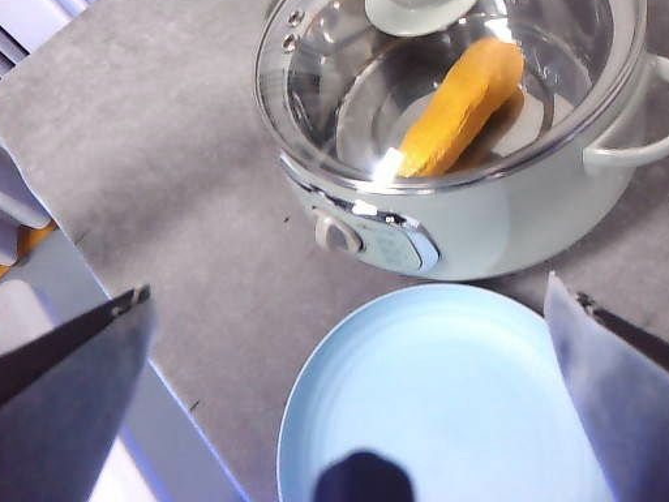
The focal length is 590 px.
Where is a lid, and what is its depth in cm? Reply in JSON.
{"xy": [365, 35], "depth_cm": 45.4}
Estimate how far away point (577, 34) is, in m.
0.405
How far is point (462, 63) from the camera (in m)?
0.406
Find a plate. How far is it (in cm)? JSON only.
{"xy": [436, 378], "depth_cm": 8.9}
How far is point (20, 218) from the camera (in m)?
1.621
